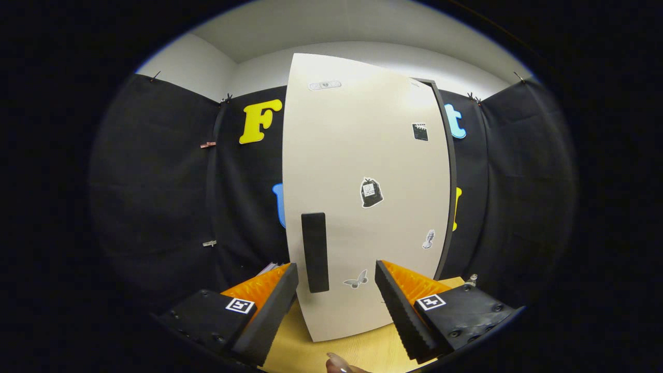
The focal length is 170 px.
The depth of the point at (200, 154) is 739 millimetres.
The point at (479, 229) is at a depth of 766 millimetres.
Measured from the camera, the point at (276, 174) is 809 millimetres away.
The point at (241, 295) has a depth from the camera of 79 millimetres.
